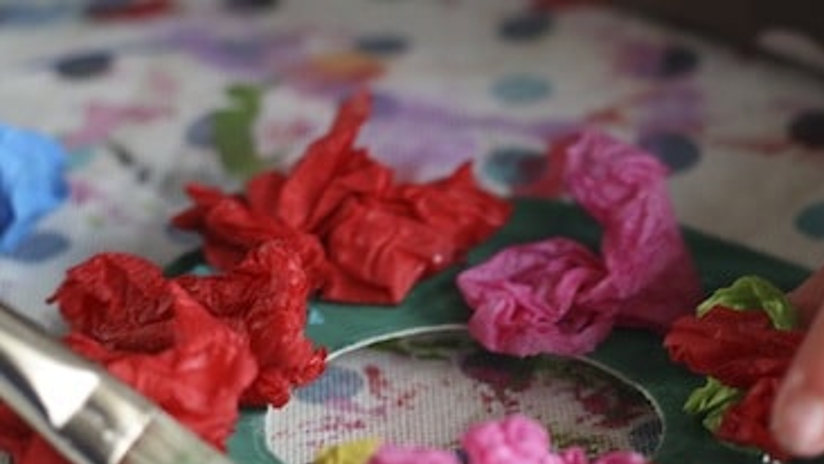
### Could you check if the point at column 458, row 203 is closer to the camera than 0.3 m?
no

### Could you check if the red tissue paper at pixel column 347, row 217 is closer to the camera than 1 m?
yes

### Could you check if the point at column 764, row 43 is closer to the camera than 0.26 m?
no

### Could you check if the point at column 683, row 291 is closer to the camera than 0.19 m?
no

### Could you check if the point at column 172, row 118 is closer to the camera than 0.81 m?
yes

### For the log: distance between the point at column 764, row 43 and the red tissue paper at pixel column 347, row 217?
~124 mm

